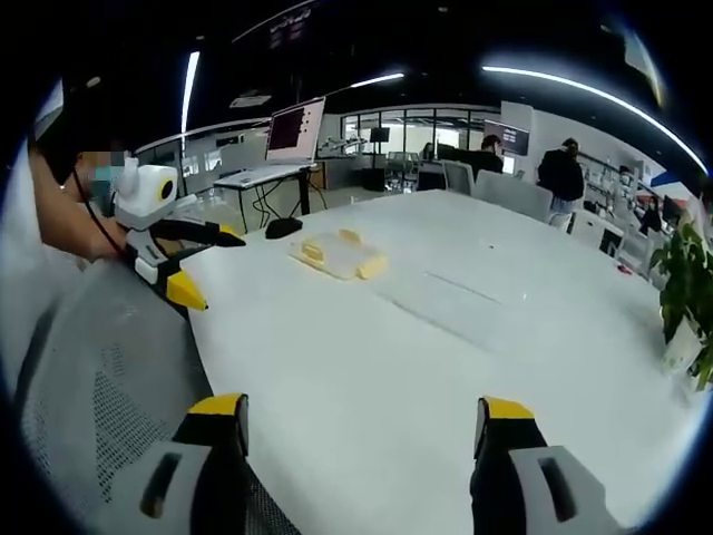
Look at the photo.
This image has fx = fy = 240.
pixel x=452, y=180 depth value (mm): 1265
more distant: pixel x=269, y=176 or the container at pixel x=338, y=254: pixel x=269, y=176
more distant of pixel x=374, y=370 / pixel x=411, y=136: pixel x=411, y=136
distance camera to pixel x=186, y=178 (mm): 4009
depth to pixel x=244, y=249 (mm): 498
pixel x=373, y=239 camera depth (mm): 526
